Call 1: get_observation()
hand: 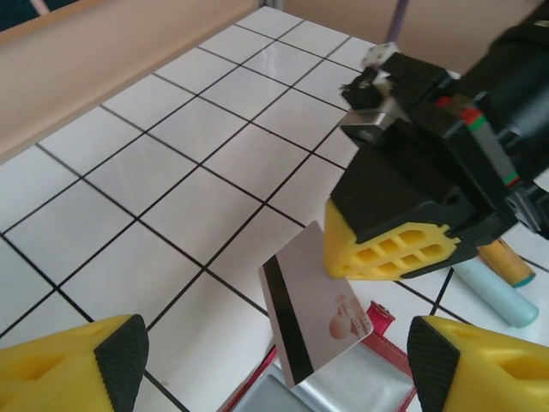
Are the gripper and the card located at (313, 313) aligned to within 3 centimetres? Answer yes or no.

no

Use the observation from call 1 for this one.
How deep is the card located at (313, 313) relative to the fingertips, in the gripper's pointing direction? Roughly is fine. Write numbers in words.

seven centimetres

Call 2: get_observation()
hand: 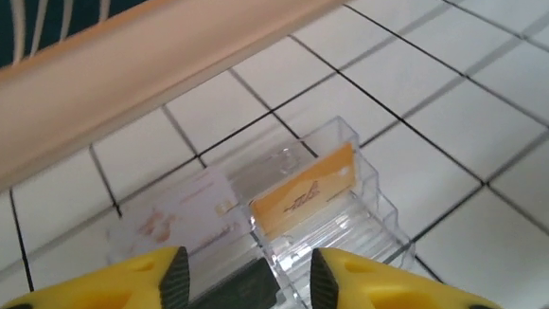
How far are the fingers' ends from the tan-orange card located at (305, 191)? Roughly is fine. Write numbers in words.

nineteen centimetres

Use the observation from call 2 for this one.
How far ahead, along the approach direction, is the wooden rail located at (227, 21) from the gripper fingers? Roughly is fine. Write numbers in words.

forty-four centimetres

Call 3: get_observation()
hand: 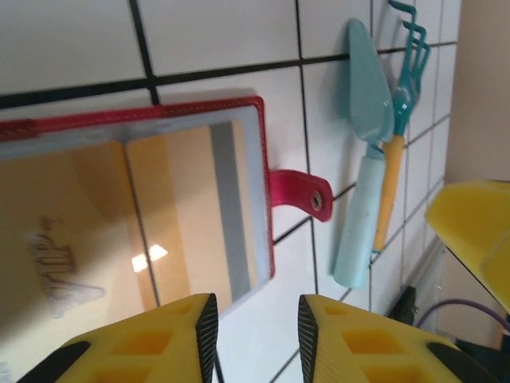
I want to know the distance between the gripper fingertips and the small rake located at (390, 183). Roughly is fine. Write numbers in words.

twenty-one centimetres

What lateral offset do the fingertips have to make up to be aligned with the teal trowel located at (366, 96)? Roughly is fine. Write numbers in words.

right by seven centimetres

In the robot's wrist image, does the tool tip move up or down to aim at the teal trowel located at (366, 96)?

up

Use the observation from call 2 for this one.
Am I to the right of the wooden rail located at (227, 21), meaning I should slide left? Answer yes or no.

yes

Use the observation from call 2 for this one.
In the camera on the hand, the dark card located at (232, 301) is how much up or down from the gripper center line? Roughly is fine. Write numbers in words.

down by fifteen centimetres

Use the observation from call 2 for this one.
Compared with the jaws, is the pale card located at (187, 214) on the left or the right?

left

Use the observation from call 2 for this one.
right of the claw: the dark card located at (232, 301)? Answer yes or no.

no

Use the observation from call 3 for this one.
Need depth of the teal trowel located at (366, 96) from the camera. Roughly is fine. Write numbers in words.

twenty-one centimetres

